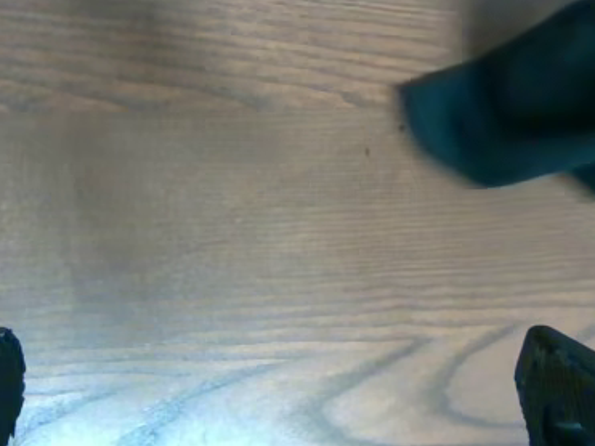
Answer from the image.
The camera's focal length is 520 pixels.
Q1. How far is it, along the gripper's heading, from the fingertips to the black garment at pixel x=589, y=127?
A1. Roughly 284 mm.

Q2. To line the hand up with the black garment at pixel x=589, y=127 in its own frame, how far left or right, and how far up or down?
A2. Move the gripper 241 mm right and 66 mm down.

